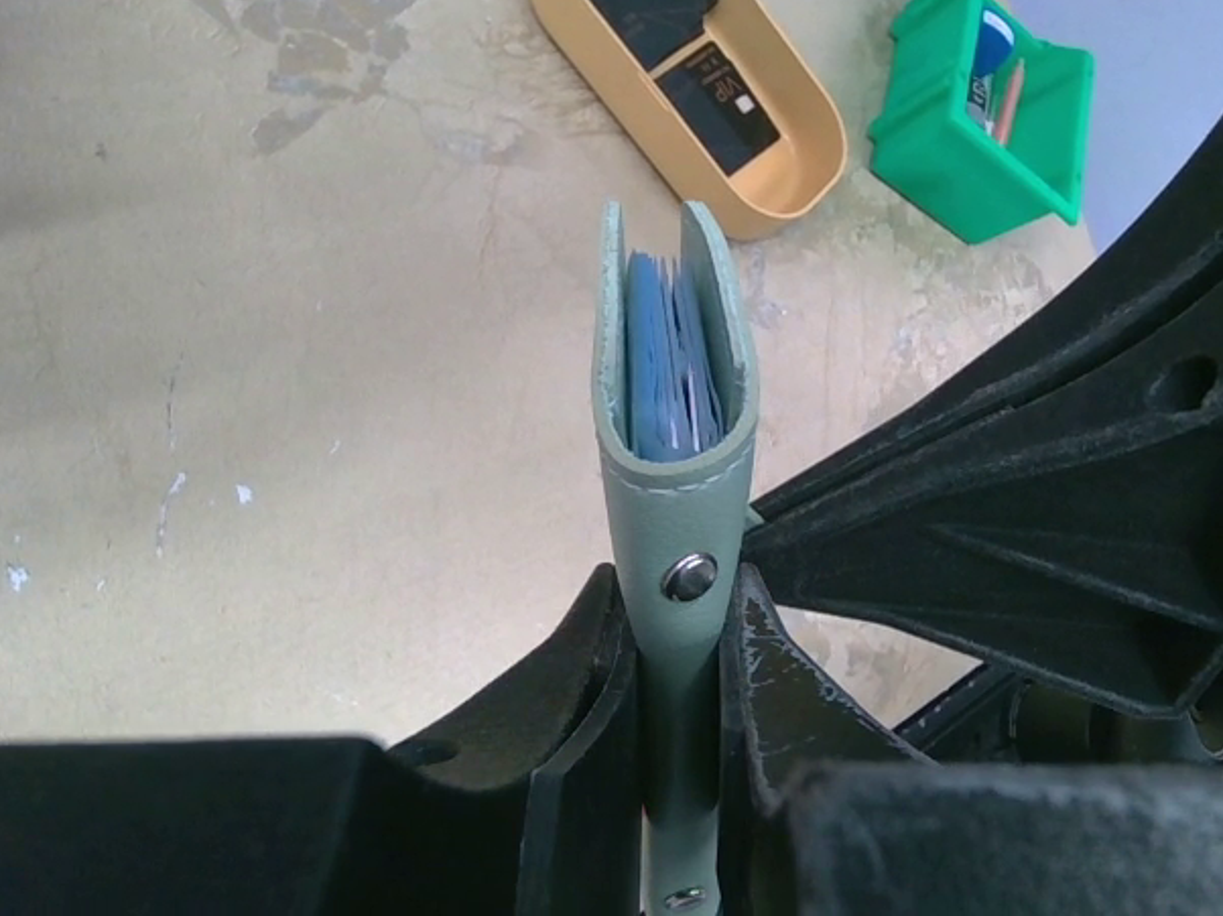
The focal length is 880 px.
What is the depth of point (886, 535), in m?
0.145
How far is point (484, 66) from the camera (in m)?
0.416
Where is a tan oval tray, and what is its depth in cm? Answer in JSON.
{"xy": [813, 171], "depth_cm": 49.8}
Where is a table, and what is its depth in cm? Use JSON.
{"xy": [167, 348], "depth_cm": 32.2}
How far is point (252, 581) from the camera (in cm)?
32.5
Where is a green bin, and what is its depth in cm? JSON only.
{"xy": [939, 145], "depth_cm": 51.5}
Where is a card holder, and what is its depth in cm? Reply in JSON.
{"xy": [671, 500], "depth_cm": 9.1}
